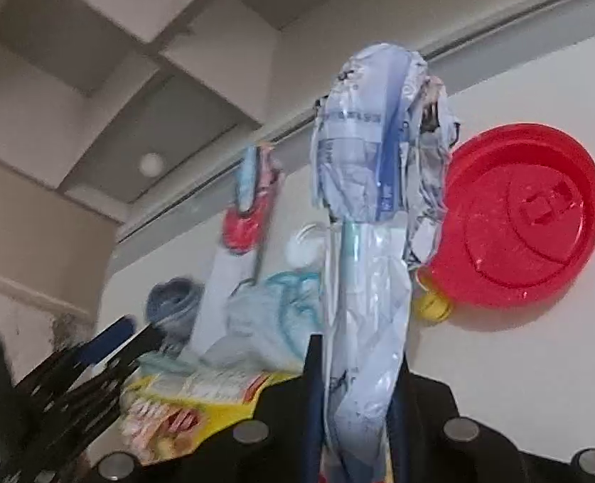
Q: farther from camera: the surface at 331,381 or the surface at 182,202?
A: The surface at 182,202
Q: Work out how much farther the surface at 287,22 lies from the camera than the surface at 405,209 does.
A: Approximately 305 mm
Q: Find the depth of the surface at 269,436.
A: Approximately 79 mm
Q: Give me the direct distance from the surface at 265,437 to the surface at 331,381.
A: Approximately 24 mm
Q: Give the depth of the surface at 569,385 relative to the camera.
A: Approximately 135 mm
